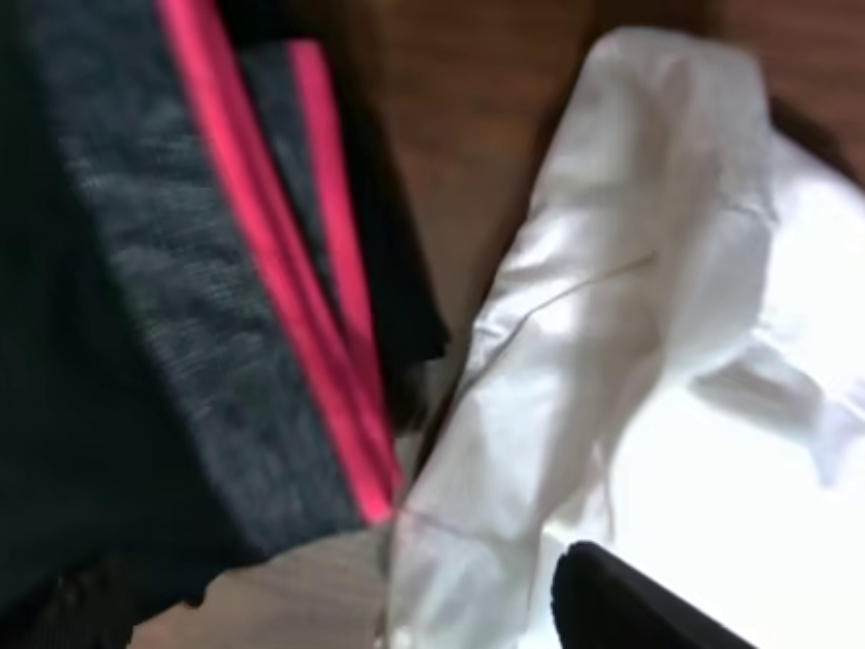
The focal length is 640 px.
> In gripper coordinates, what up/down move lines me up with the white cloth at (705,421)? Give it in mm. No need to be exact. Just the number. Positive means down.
21
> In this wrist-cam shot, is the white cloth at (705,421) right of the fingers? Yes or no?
Yes
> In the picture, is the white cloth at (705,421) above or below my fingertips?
Above
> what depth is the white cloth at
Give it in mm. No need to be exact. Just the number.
173
